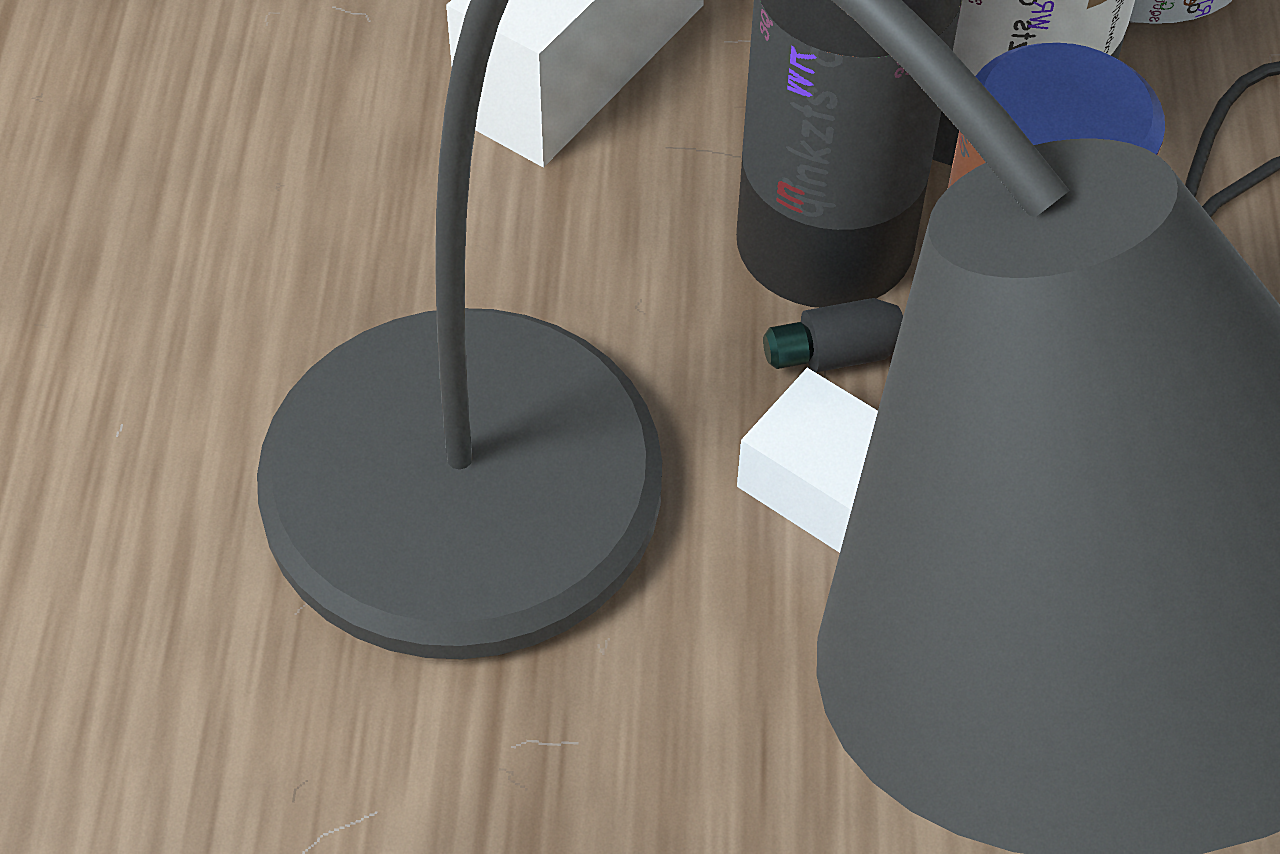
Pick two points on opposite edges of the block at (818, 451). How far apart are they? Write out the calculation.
Real size ≈ 4.2 cm
Endpoints: (779, 513), (853, 396)
Size in pixels = √((853 - 779)² + (513 - 396)²) = 138 px
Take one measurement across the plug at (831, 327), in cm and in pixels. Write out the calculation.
Real size ≈ 2.0 cm
Endpoints: (828, 306), (839, 367)
Size in pixels = √((839 - 828)² + (367 - 306)²) = 62 px
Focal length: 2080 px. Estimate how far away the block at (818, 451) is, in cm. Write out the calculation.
Distance = focal length · real size / size in pixels = 2080 · 4.2 / 138 = 63.3 cm
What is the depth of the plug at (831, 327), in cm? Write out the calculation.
Distance = focal length · real size / size in pixels = 2080 · 2.0 / 62 = 67.1 cm
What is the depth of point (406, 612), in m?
0.593
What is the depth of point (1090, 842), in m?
0.342
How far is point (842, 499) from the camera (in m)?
0.608
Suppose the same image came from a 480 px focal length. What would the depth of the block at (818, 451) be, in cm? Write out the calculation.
Distance = focal length · real size / size in pixels = 480 · 4.2 / 138 = 14.6 cm
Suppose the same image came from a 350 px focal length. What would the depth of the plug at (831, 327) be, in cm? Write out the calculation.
Distance = focal length · real size / size in pixels = 350 · 2.0 / 62 = 11.3 cm
